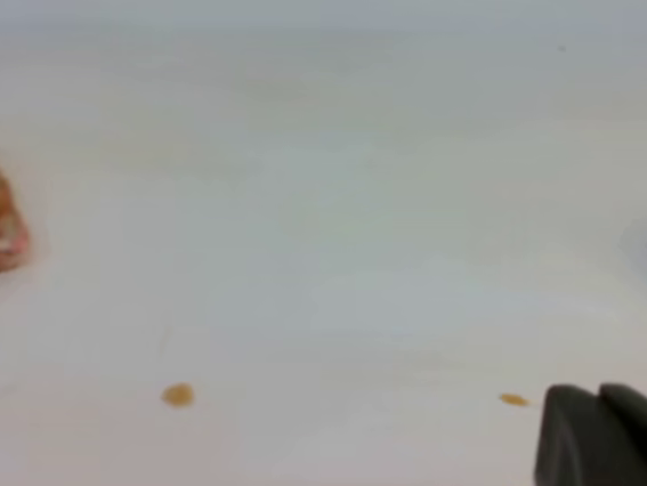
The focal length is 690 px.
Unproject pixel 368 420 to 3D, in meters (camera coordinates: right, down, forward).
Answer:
(0.016, 0.065, 0.252)

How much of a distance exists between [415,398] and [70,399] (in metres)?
0.127

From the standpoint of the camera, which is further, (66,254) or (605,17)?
(605,17)

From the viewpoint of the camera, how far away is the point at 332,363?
10.75 inches

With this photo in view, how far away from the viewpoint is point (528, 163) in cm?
41.1

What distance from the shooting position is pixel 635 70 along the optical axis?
1.751 feet

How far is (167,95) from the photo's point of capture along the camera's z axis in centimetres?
46.4

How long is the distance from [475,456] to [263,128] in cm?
25.2

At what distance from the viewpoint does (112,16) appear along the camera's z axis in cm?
56.8

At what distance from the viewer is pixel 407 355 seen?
0.279 metres

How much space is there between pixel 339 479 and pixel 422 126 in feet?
0.862

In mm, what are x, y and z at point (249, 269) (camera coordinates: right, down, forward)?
(-34, 12, 316)

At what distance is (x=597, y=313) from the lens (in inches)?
12.14

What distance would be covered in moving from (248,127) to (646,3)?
1.196 ft

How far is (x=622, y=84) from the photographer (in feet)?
1.675

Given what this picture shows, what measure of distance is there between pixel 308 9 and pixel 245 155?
0.716ft

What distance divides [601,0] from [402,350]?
0.422 metres

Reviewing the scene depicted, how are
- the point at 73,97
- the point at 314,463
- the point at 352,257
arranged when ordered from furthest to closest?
the point at 73,97 > the point at 352,257 > the point at 314,463

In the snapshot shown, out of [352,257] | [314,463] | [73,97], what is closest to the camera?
[314,463]

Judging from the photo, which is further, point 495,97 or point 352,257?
point 495,97

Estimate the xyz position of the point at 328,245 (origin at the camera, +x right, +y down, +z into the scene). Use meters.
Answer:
(0.002, 0.001, 0.334)

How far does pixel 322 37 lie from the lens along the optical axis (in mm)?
561

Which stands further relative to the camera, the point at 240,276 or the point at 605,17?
the point at 605,17
